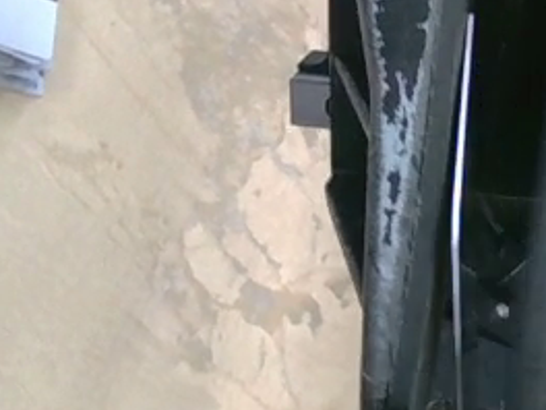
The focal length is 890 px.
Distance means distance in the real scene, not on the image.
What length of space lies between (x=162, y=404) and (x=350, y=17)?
0.947ft

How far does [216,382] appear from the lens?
0.427 meters

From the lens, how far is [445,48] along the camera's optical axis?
10.6cm

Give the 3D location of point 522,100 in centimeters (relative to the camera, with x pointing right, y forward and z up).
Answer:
(3.9, 13.9, 1.7)

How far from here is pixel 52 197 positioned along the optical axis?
1.439 ft

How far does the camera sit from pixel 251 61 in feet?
1.797

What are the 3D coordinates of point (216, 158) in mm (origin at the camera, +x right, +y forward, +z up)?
(-26, 497, 24)

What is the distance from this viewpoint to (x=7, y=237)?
0.417 metres

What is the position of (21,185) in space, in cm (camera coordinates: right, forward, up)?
(-10.5, 43.4, 0.7)

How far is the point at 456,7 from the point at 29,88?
37.3cm

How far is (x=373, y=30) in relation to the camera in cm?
10.8

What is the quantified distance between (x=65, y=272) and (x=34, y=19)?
11.2cm

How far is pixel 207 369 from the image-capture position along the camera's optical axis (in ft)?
1.407

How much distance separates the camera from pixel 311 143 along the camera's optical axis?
53.8cm

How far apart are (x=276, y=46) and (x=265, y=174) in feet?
0.324

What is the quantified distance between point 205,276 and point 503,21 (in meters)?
0.333

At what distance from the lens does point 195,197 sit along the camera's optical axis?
476 mm
